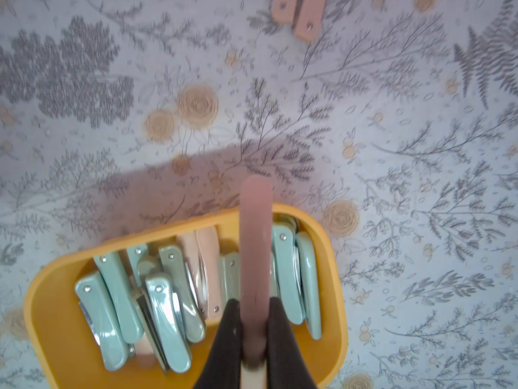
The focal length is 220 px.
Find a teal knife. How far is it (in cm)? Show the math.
Position in the image: (95, 305)
Edge pixels: (83, 276), (122, 365)
Apparent span = √((122 - 83)² + (365 - 276)²) = 97 px
Physical span ≈ 9.4 cm
Depth = focal length × physical span / apparent span = 220 × 9.4 / 97 = 21.3 cm
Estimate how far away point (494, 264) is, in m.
0.251
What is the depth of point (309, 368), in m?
0.205
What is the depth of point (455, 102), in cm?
22.4
